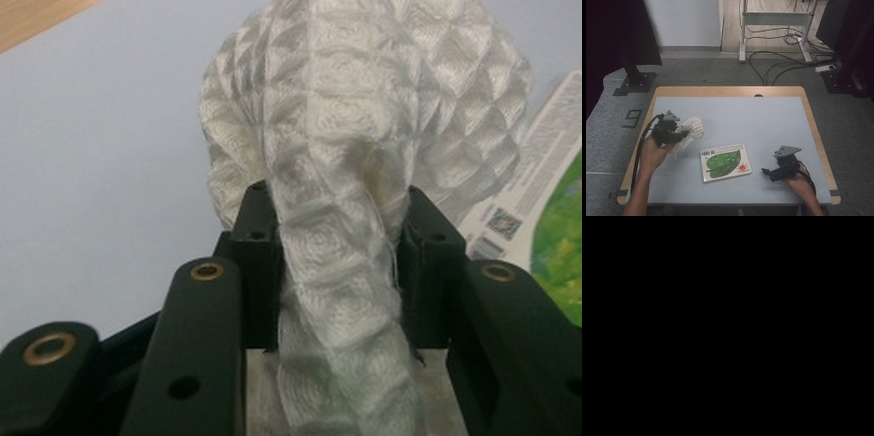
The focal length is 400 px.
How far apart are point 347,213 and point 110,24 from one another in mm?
305

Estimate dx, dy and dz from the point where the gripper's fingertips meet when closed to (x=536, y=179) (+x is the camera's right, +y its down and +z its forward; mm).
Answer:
(123, -29, 102)

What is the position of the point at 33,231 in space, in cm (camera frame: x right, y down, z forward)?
(-15.3, 0.8, 24.0)

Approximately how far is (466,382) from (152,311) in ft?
0.602

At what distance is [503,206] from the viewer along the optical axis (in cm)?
20.9

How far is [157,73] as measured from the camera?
0.278 metres

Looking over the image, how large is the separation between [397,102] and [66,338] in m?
0.071

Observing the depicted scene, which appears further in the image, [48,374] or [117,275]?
[117,275]

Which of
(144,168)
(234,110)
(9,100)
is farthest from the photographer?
(9,100)

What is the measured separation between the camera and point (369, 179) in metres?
0.077

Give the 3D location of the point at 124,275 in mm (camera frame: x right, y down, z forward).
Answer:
(-93, 32, 225)

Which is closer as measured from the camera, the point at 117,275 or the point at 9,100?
the point at 117,275

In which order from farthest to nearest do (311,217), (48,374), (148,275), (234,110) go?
(148,275) > (234,110) > (311,217) > (48,374)

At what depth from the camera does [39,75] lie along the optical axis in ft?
0.934

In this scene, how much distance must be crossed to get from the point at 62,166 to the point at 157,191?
0.219 ft

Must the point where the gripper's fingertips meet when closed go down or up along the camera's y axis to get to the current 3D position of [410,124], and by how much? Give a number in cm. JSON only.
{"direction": "up", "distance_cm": 2.7}

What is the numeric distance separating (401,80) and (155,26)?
27.3 centimetres

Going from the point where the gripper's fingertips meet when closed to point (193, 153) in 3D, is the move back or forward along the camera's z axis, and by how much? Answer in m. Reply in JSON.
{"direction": "forward", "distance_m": 0.138}

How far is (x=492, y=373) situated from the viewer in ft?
0.198

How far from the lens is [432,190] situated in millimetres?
107

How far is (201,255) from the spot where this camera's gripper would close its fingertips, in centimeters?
13.1

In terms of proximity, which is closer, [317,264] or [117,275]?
[317,264]

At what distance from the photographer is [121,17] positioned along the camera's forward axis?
0.986 ft

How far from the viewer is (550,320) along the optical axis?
0.200 ft

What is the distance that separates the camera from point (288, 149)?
7.6 centimetres

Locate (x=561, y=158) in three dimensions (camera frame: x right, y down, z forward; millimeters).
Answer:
(155, -34, 220)
